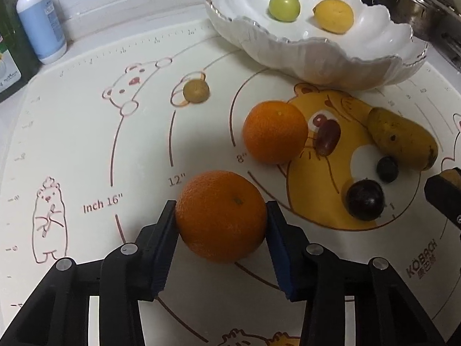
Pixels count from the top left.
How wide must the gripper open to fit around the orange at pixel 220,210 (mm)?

Best guess: 41 mm.

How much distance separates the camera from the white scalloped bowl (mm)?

That's 168 mm.

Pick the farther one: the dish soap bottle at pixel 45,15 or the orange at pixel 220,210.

The dish soap bottle is further away.

